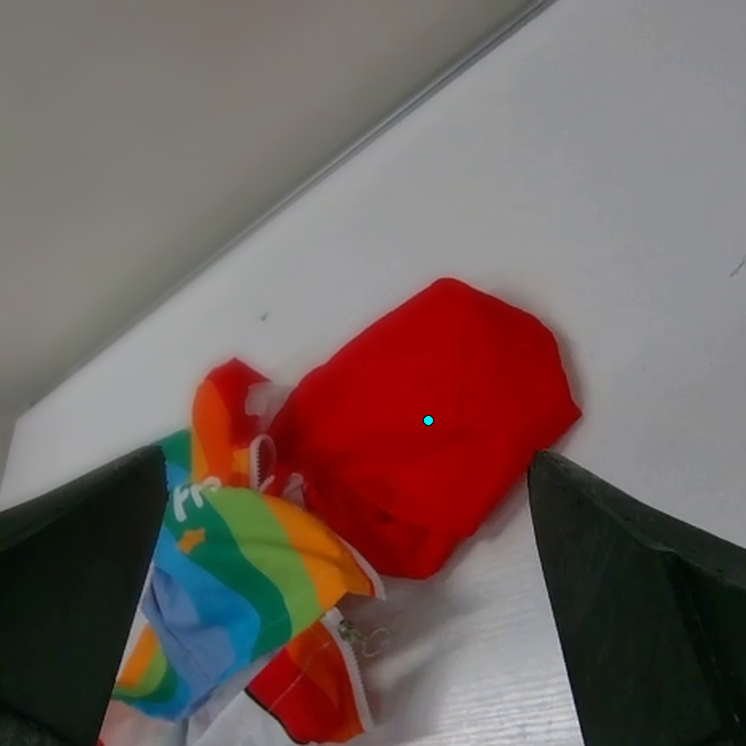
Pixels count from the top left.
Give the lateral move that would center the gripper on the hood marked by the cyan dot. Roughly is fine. Right: 45 millimetres
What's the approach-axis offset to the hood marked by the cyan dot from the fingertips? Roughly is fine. 179 millimetres
